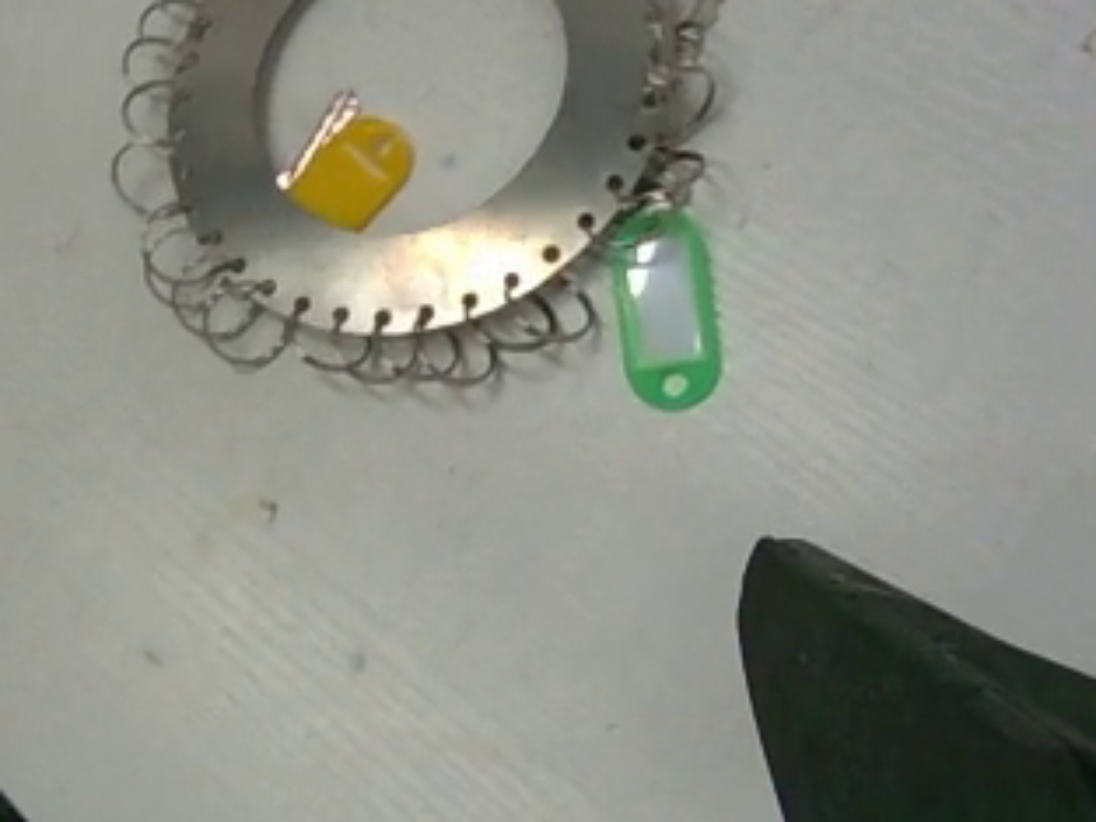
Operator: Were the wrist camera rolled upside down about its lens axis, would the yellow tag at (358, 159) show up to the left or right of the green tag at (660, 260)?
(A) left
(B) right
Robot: B
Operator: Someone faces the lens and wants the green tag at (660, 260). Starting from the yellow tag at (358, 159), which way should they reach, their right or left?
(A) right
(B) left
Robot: B
